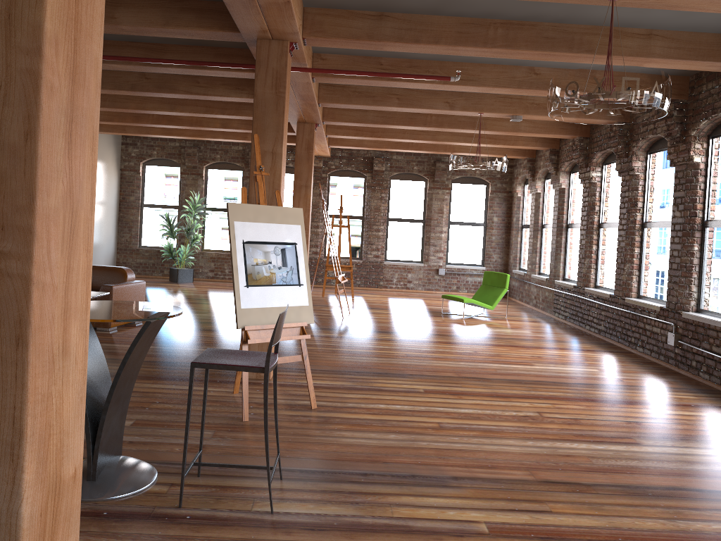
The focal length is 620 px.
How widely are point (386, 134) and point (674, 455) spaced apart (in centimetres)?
820

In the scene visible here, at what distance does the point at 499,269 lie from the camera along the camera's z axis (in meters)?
15.0

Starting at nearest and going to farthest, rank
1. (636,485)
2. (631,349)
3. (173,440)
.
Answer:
(636,485) < (173,440) < (631,349)

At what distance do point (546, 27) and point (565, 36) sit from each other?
0.64ft

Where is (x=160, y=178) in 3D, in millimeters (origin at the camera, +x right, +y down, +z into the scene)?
(-4793, -1514, 14976)

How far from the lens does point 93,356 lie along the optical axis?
3373 millimetres

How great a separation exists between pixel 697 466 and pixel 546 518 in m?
1.53

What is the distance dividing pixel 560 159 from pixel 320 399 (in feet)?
26.4

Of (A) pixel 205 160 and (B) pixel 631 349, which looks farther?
(A) pixel 205 160

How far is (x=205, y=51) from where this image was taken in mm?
7064

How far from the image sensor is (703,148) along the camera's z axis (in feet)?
23.2

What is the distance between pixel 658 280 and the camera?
8.06m

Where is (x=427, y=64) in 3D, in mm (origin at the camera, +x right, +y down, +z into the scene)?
(767, -2021, 7117)

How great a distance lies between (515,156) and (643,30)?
7.38 meters

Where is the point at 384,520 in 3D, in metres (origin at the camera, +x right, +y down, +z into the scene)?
(0.12, 1.37, 3.05)

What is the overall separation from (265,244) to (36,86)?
361 cm

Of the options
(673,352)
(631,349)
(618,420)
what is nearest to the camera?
(618,420)

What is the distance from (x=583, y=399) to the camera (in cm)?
561

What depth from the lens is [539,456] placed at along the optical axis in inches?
160

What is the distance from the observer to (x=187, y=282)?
14.1 meters

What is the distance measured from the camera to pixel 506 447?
13.8ft

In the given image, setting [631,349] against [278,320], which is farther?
[631,349]

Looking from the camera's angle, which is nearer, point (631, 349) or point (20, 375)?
point (20, 375)
